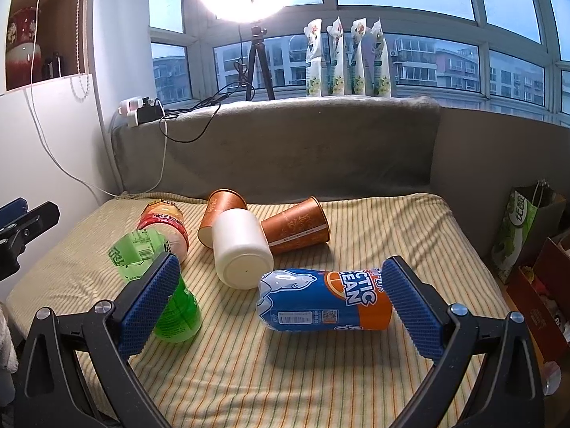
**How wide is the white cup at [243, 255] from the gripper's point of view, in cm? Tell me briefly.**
To grasp the white cup at [243, 255], the gripper must open about 6.4 cm.

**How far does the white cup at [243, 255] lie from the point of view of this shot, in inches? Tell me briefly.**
Relative to the camera, the white cup at [243, 255] sits at a depth of 10.3 in.

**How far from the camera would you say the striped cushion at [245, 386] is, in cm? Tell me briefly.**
The z-distance from the camera to the striped cushion at [245, 386] is 16.3 cm.

